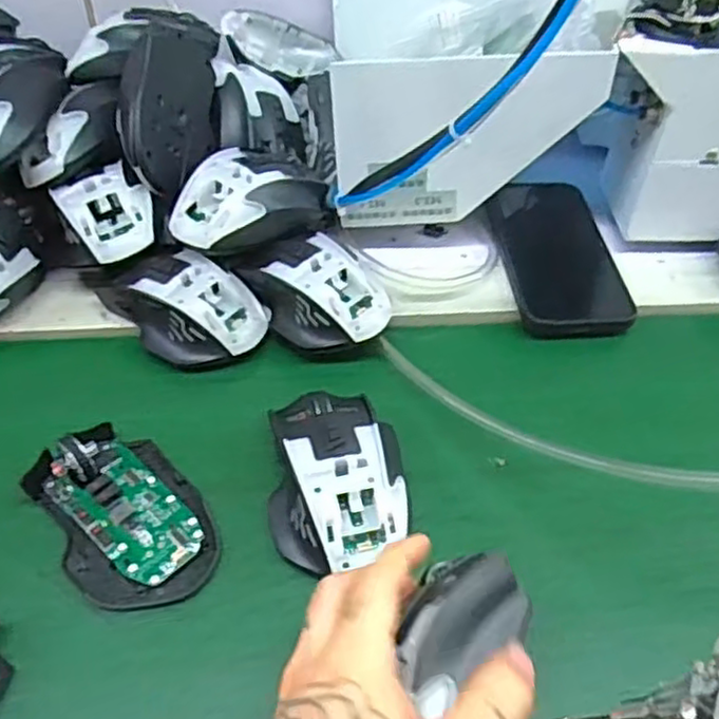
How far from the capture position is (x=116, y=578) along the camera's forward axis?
381 mm

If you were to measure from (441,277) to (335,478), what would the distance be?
205 millimetres

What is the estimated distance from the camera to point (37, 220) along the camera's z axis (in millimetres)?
512

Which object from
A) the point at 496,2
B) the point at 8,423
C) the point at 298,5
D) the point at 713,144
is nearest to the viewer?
the point at 8,423

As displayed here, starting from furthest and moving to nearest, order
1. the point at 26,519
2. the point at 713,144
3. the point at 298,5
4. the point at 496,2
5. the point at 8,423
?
the point at 298,5 > the point at 496,2 > the point at 713,144 > the point at 8,423 > the point at 26,519

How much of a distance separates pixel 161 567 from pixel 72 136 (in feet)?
0.965

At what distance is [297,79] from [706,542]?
1.461ft

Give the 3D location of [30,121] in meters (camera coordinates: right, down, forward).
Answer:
(-0.214, -0.154, 0.489)

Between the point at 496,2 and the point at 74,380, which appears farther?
the point at 496,2

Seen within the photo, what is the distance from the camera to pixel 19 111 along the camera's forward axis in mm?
481

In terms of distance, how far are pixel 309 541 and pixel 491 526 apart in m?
0.110

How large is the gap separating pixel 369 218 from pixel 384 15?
0.213m

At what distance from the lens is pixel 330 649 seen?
10.81 inches

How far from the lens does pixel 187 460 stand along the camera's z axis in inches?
16.95

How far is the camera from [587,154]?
645 millimetres

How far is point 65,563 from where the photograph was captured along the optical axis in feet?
1.270

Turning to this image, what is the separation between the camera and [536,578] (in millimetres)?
398

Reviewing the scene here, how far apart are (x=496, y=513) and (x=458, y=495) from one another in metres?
0.024

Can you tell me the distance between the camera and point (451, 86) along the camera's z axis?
17.69 inches

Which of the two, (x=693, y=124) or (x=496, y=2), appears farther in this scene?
(x=496, y=2)

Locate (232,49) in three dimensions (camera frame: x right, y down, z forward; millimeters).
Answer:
(-100, -246, 593)

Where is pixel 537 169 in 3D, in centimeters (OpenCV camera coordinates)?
(15.7, -16.7, 65.1)
